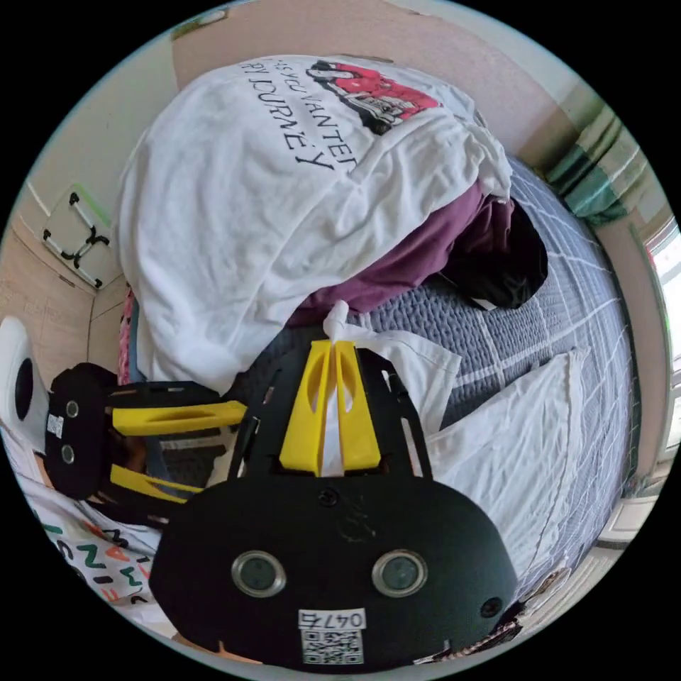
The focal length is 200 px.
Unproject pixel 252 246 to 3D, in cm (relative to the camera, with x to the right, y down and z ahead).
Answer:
(-6.7, -7.2, 12.9)

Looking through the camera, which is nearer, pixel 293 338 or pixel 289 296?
pixel 289 296

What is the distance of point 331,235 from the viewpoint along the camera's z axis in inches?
5.65

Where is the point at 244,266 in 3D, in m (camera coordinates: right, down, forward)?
(-0.075, -0.059, 0.135)

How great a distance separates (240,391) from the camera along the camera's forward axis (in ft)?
0.609

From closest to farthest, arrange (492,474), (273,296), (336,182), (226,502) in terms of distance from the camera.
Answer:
(226,502)
(336,182)
(273,296)
(492,474)

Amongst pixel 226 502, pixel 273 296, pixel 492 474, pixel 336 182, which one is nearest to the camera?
pixel 226 502

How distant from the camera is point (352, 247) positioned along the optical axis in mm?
155

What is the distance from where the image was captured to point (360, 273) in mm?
186

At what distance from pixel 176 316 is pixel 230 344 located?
56mm

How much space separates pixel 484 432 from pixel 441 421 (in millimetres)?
74

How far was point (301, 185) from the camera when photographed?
114mm

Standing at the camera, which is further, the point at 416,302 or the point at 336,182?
the point at 416,302

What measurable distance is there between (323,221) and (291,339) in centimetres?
11.7

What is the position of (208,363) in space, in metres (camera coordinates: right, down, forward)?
(-0.120, 0.017, 0.155)

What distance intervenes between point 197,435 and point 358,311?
0.739ft

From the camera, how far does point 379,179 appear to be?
13.1 centimetres

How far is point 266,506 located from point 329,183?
7.12 inches

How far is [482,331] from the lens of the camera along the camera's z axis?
234 mm

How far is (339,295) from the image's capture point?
193 mm

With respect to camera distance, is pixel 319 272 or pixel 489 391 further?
pixel 489 391

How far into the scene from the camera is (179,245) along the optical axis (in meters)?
0.107

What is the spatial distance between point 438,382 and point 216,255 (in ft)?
0.820
